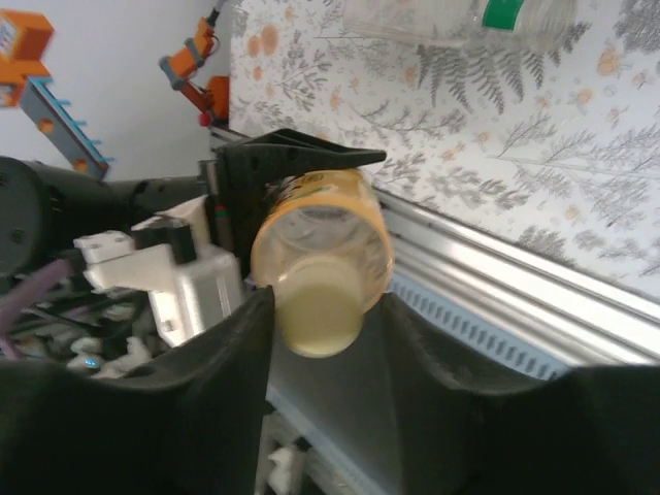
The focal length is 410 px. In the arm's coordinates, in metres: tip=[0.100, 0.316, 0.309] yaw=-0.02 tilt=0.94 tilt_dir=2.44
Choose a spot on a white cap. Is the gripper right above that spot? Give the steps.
White cap: at (320, 294)
Going straight down, the gripper lands at: (327, 298)
Offset right in the image ~ 0.004 m
Offset up in the image ~ 0.005 m
Image right, in the arm's axes = (cos(yaw), sin(yaw)) = (cos(-0.02), sin(-0.02)) = (1.000, -0.020)
Image up, in the arm's axes = (-sin(yaw), cos(yaw)) = (0.020, 1.000)
Move = offset right * image right + offset up * image up = 0.004 * (1.000, -0.020) + 0.005 * (0.020, 1.000) = (0.004, 0.005) m
New position = tip + move = (0.100, 0.316) + (0.004, 0.005) = (0.104, 0.321) m
Distance to move = sqrt(0.004**2 + 0.005**2) = 0.006 m
Lined up (within 0.02 m)? 0.006 < 0.02, so yes
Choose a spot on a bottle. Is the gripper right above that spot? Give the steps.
Bottle: at (530, 25)
Going straight down, the gripper lands at: (327, 298)
Offset right in the image ~ -0.047 m (measured parallel to the ground, though from here the point appears right of the landing spot)
Offset up in the image ~ 0.126 m
Image right, in the arm's axes = (cos(yaw), sin(yaw)) = (cos(-0.02), sin(-0.02)) = (1.000, -0.020)
Image up, in the arm's axes = (-sin(yaw), cos(yaw)) = (0.020, 1.000)
Move = offset right * image right + offset up * image up = -0.047 * (1.000, -0.020) + 0.126 * (0.020, 1.000) = (-0.044, 0.127) m
New position = tip + move = (0.100, 0.316) + (-0.044, 0.127) = (0.056, 0.443) m
Distance to move = sqrt((-0.044)**2 + 0.127**2) = 0.134 m
Lined up (within 0.02 m)? 0.134 >= 0.02, so no
